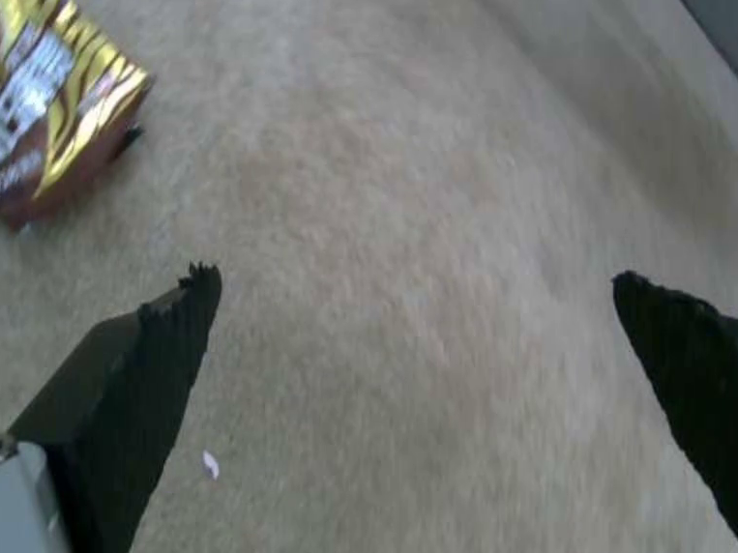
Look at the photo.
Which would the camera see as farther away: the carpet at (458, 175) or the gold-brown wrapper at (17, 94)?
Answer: the carpet
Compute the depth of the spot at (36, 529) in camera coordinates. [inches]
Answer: about 2.4 in
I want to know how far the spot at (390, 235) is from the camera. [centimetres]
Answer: about 28.9 cm
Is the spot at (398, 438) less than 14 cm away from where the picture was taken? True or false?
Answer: false
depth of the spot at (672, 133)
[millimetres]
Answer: about 517 mm
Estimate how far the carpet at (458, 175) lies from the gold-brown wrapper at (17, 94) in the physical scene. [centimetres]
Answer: about 24.9 cm
